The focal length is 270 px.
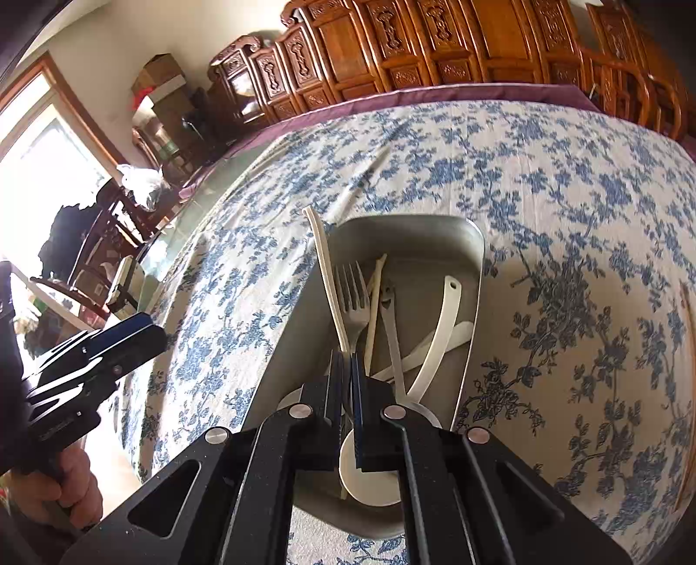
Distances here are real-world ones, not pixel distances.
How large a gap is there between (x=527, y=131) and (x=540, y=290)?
0.298 m

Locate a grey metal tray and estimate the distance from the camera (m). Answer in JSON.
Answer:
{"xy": [474, 244], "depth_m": 0.175}

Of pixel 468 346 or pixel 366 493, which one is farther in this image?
pixel 468 346

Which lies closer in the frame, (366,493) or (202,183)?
(366,493)

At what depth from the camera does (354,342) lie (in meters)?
0.207

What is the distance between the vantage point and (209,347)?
287 mm

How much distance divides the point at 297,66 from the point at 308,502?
1.576 metres

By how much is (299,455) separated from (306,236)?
0.282 meters

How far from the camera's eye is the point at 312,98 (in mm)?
1110

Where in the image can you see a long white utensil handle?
(324,265)

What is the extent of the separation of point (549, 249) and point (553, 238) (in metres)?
0.015

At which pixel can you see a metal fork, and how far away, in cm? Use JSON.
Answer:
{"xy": [353, 287], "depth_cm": 22.8}

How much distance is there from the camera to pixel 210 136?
4.428 feet

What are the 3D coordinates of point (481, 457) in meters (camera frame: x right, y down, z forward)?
(0.037, 0.045, 0.056)

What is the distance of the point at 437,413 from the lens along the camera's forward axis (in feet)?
0.529

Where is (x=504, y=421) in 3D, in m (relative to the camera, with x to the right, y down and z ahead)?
(0.104, 0.084, 0.138)

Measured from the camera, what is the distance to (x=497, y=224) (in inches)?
8.79

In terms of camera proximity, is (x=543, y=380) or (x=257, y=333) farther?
(x=257, y=333)

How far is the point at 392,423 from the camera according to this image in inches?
2.91

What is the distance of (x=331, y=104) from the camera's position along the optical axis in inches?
43.69
